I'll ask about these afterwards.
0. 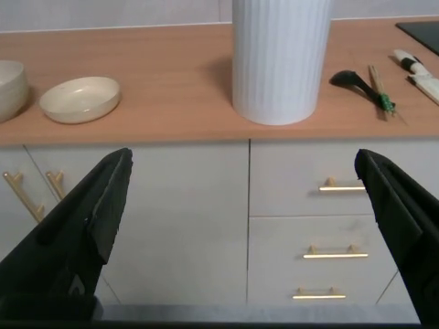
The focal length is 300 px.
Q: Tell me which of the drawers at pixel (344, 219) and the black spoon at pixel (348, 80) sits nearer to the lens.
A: black spoon
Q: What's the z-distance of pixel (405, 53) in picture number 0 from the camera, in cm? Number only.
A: 61.6
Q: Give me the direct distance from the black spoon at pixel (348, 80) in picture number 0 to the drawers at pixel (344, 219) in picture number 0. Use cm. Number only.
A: 28.4
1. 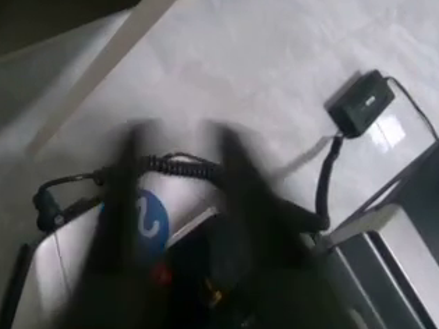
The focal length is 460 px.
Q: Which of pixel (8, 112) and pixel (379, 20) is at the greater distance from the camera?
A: pixel (379, 20)
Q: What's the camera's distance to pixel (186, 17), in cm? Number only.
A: 96.2
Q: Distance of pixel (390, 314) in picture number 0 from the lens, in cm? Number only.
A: 93.1
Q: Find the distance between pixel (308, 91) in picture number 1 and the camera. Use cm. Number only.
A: 116.3
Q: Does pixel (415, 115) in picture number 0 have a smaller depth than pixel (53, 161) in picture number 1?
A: yes
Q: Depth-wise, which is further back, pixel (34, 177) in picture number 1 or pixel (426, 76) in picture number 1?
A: pixel (426, 76) in picture number 1
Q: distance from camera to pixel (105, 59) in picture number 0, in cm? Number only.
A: 69.3
